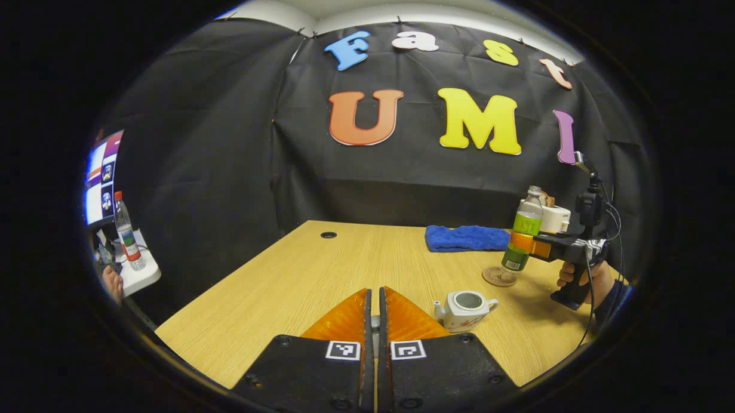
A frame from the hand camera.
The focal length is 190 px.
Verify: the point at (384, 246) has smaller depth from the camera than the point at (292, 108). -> yes
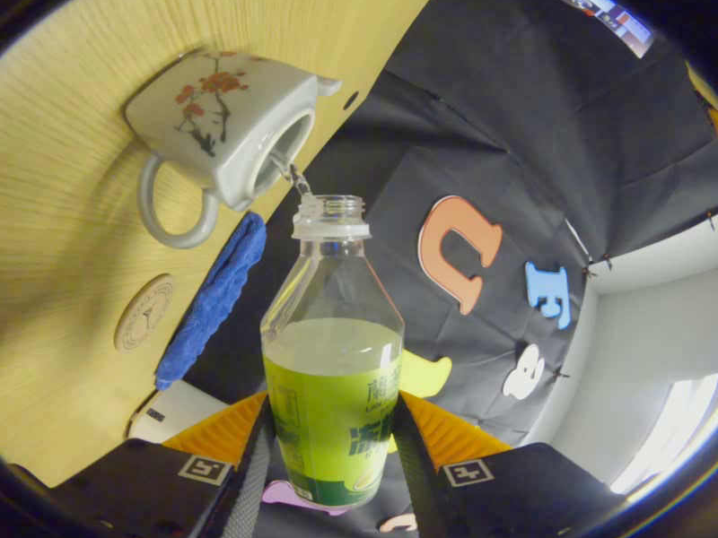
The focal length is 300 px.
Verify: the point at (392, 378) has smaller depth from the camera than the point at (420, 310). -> yes
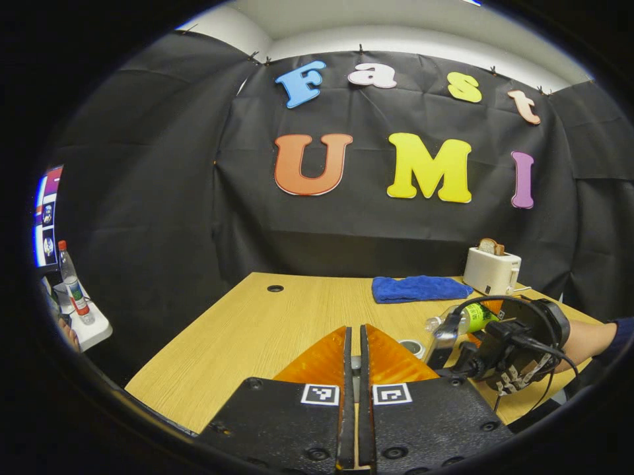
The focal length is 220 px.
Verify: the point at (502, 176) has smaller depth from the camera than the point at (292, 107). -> yes
